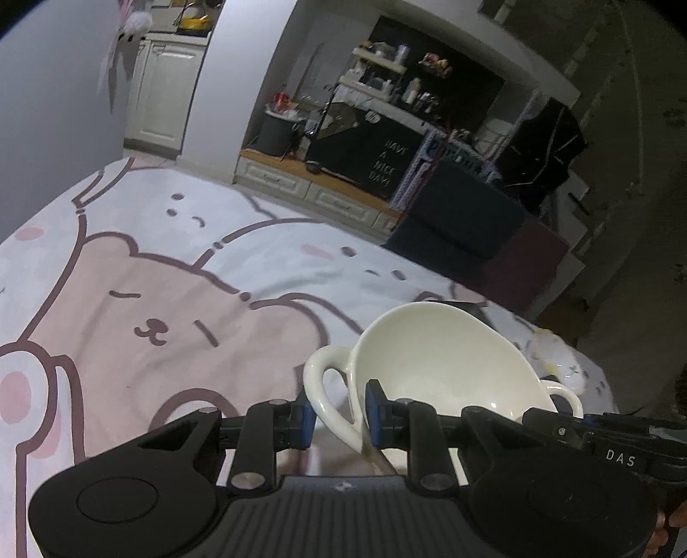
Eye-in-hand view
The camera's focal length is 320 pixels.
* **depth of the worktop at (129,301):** 28 cm
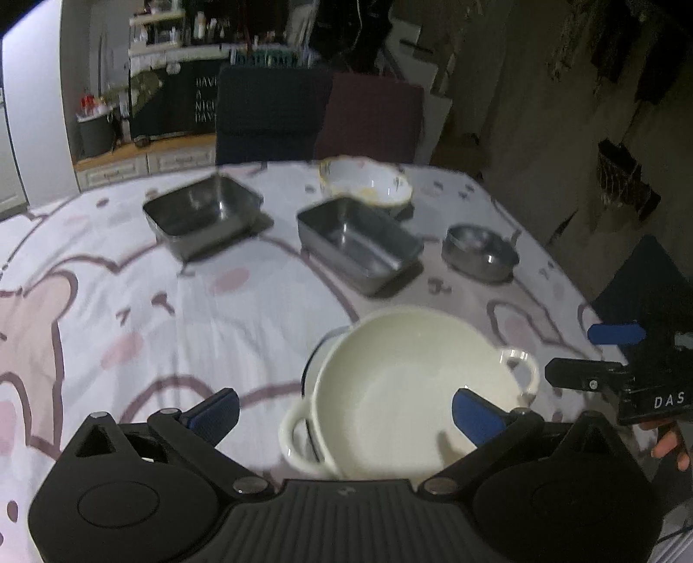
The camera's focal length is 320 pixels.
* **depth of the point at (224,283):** 34 cm
